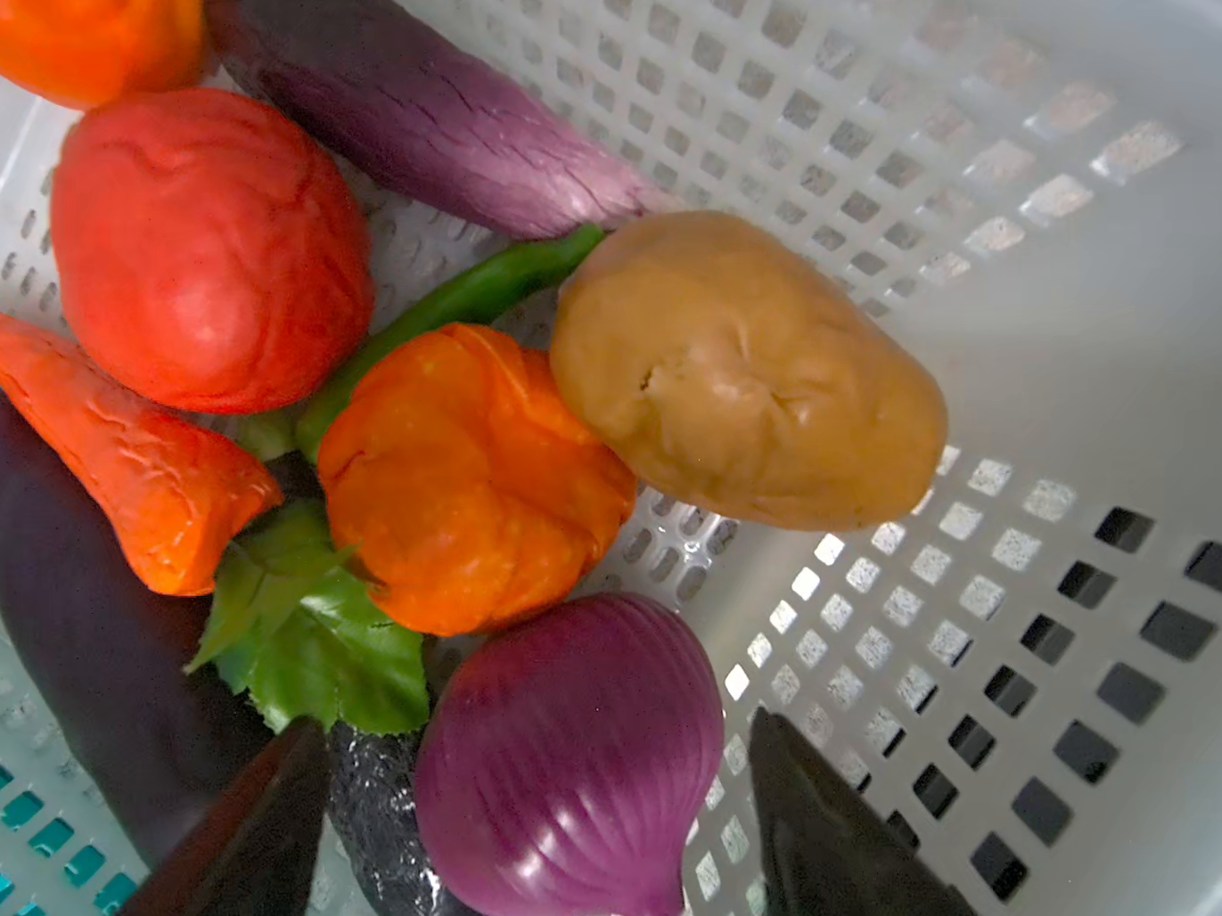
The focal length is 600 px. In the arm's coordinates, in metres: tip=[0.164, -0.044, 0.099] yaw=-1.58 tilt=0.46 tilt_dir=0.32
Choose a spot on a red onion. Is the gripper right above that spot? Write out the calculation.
Red onion: pixel (571, 805)
Spot straight below the gripper: (548, 655)
Offset right in the image ≈ 0.005 m
Offset up in the image ≈ -0.021 m
Image right, in the arm's axes = (cos(yaw), sin(yaw)) = (cos(-1.58), sin(-1.58)) = (-0.009, -1.000)
Image up, in the arm's axes = (-sin(yaw), cos(yaw)) = (1.000, -0.009)
Move = offset right × image right + offset up × image up = 0.005 × (-0.009, -1.000) + (-0.021) × (1.000, -0.009) = (-0.021, -0.005) m
Goal = tip + move = (0.164, -0.044) + (-0.021, -0.005) = (0.143, -0.049) m
Length of the move = √((-0.021)² + (-0.005)²) = 0.022 m
Lined up (within 0.02 m)? 0.022 ≥ 0.02, so no
